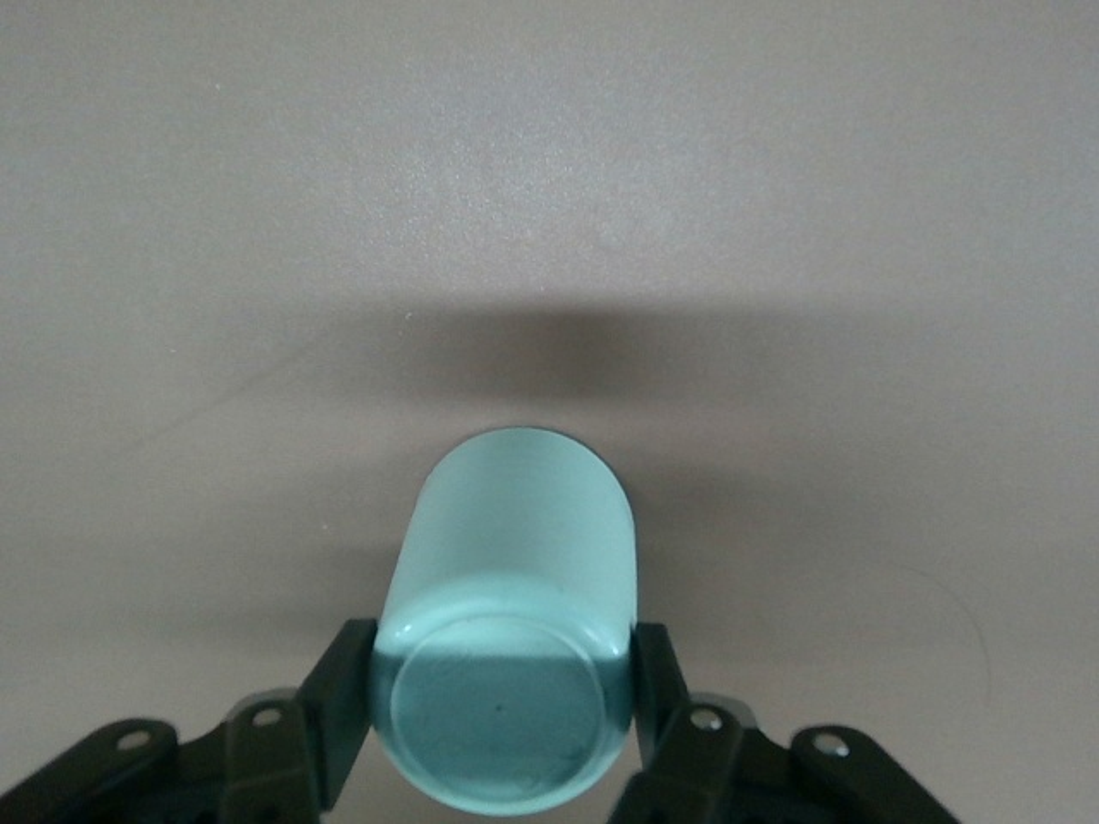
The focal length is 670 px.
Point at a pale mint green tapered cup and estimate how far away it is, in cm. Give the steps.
Pixel: (502, 694)
Opposite edges: (383, 615), (630, 627)
Size in the image = √((630 - 383)² + (627 - 615)²) = 247 px
True size ≈ 5.2 cm
Distance = focal length × true size / size in the image = 670 × 5.2 / 247 = 14.1 cm
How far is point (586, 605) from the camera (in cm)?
13.7
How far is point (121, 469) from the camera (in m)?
0.208
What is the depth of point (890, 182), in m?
0.186
